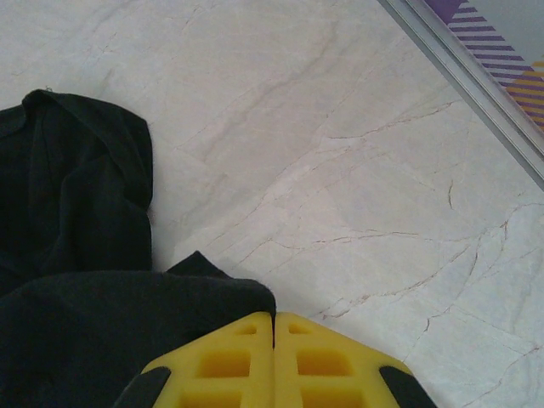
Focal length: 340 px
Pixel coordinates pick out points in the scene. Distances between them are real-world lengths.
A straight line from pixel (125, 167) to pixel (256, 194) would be 103 millimeters long.
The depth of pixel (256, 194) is 270 millimeters.
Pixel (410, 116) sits 274 millimeters from the camera.
